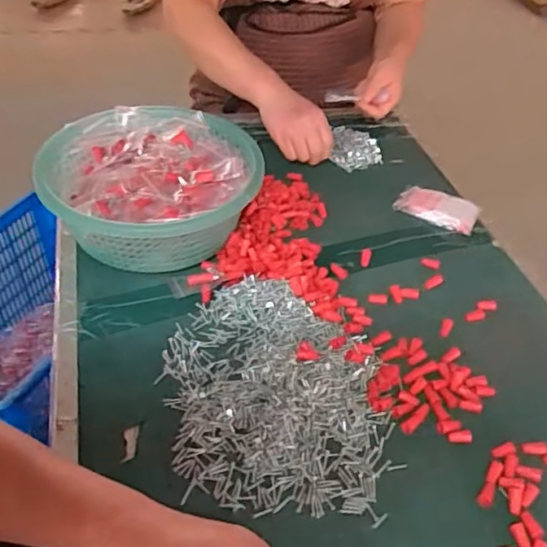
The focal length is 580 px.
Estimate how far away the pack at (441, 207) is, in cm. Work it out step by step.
Opposite edges: (399, 195), (477, 221)
True size: about 12.1 cm
Apparent size = sqrt((477 - 399)^2 + (221 - 195)^2) = 82 px
Depth = focal length * true size / apparent size = 580 * 12.1 / 82 = 85.6 cm
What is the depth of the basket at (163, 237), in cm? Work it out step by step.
Opposite edges: (32, 177), (264, 177)
True size: about 30.4 cm
Apparent size = 264 - 32 = 232 px
Depth = focal length * true size / apparent size = 580 * 30.4 / 232 = 76.0 cm
